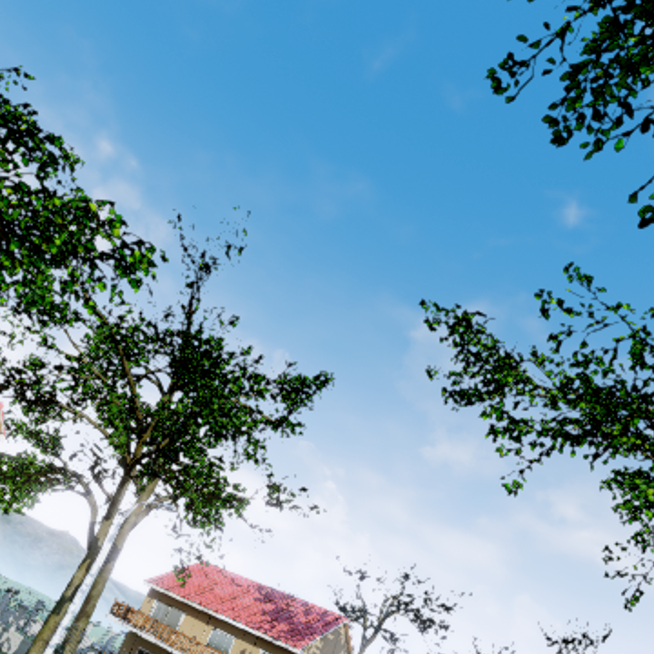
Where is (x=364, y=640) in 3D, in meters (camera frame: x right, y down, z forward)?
(3.68, 34.37, 65.32)

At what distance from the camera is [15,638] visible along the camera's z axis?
105ft

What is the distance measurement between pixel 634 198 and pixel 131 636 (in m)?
43.7

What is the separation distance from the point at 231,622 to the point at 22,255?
37.7 meters

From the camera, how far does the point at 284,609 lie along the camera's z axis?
135ft

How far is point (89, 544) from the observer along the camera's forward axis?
98.4ft

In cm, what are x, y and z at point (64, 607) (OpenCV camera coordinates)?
(-1310, 1383, 2818)

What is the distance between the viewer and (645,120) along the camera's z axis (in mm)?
8951

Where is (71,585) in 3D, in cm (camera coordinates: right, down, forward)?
(-1298, 1299, 2870)

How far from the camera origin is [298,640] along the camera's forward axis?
37.0 m

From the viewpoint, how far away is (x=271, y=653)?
121 feet

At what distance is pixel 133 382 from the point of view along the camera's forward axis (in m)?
31.6

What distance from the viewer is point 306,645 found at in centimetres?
3655

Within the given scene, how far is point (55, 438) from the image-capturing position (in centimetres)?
3576
